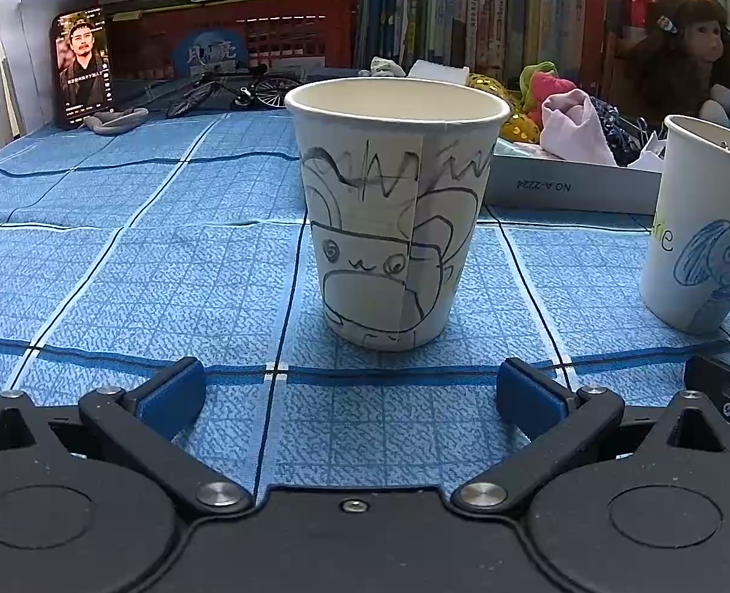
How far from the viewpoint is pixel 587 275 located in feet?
0.704

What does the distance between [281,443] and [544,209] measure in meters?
0.217

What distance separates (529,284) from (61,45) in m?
0.596

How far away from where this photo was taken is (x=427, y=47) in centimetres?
54.2

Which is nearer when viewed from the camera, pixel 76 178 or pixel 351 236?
pixel 351 236

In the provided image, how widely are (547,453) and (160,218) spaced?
0.246m

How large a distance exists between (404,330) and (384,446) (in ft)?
0.152

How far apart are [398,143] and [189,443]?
0.113 meters

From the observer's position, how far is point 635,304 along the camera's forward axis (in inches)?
7.74

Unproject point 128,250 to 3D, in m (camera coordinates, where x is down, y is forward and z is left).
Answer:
(-0.023, 0.220, 0.129)

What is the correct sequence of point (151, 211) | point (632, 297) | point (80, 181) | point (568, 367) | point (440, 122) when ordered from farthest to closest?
point (80, 181) > point (151, 211) > point (632, 297) > point (568, 367) > point (440, 122)

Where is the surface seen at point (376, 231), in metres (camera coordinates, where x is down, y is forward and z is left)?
(-0.020, 0.140, -0.004)

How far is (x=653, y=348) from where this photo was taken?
17.1 centimetres

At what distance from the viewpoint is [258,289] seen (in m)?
0.199

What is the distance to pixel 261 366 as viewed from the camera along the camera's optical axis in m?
0.163

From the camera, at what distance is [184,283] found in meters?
0.200

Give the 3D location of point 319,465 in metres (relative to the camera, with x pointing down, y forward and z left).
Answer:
(0.052, 0.131, 0.014)

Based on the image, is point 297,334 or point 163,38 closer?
point 297,334

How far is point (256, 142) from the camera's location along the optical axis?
34.9 cm

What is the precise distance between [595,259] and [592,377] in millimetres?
92

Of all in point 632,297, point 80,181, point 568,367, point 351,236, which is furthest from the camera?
point 80,181

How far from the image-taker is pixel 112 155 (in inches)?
13.33

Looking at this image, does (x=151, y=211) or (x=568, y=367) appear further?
(x=151, y=211)
